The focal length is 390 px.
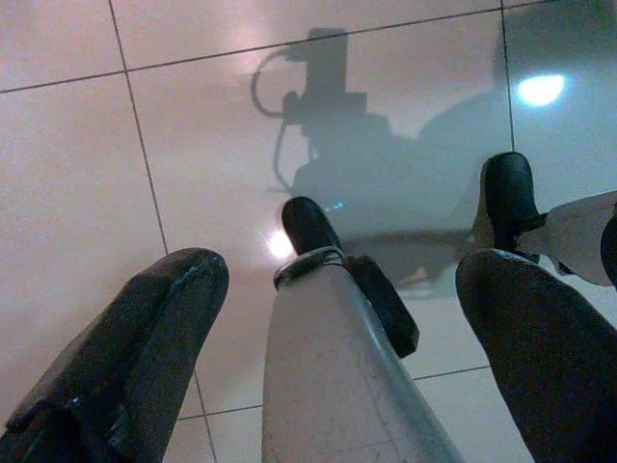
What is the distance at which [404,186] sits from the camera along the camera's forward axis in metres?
0.611

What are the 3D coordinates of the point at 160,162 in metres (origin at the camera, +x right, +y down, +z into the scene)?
(-0.230, -0.107, 0.599)

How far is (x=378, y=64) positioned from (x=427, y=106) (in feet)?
0.319

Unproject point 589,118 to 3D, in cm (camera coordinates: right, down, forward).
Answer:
(42.8, -17.6, 59.6)

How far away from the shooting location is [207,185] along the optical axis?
1.992 ft

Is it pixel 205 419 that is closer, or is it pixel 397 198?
pixel 397 198

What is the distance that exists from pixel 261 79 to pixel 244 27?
76 millimetres

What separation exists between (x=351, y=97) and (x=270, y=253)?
270mm

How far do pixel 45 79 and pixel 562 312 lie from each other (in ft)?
2.283

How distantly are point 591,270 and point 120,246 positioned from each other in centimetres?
62.6

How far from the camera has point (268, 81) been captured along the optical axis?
0.579m

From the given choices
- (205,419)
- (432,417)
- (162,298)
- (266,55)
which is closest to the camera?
(162,298)

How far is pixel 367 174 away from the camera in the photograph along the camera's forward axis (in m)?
0.607

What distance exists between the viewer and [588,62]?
58.2 cm

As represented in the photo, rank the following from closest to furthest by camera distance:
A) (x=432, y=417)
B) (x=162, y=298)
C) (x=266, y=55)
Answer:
(x=162, y=298), (x=432, y=417), (x=266, y=55)

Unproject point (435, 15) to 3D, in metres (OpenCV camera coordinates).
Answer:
(0.182, -0.316, 0.567)

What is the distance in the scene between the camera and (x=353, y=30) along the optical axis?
56.8cm

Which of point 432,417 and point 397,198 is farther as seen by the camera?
point 397,198

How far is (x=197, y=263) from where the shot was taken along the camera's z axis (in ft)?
0.288

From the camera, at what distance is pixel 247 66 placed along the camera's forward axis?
574 millimetres

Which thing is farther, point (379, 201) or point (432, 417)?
point (379, 201)

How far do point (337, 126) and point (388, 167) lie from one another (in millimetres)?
99

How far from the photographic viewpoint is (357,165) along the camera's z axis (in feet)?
1.984
